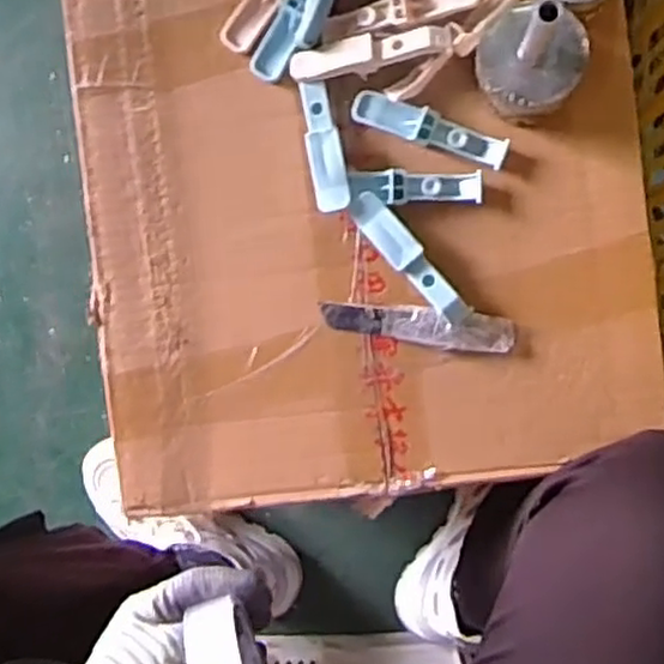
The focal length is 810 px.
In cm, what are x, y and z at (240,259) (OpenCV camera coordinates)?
(-5.9, -4.7, 52.1)

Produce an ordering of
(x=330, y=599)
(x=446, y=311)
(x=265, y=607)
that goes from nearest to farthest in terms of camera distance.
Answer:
(x=446, y=311) → (x=265, y=607) → (x=330, y=599)

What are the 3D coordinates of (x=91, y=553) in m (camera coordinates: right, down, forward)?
(-0.214, 0.197, 0.714)

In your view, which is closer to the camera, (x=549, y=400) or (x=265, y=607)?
(x=549, y=400)

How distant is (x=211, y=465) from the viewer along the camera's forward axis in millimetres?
526

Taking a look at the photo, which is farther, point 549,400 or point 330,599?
point 330,599

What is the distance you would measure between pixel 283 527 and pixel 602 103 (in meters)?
0.54

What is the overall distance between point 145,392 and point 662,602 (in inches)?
12.63

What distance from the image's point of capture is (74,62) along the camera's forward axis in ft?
1.69

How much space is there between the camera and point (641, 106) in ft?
2.06

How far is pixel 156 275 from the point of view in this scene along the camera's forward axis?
0.52m

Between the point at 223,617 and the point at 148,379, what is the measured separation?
16.1cm

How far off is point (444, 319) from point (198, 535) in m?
0.39

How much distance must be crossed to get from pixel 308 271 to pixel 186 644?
245 millimetres

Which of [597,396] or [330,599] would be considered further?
[330,599]

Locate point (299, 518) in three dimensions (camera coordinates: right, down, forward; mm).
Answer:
(-35, 198, 862)

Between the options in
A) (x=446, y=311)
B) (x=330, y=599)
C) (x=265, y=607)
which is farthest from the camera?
(x=330, y=599)

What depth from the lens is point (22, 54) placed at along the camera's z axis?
2.727ft

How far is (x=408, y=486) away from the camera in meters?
0.52

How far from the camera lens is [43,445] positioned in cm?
86.9

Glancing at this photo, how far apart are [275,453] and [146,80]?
0.833ft

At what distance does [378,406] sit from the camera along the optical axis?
0.52m

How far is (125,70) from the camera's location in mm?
518
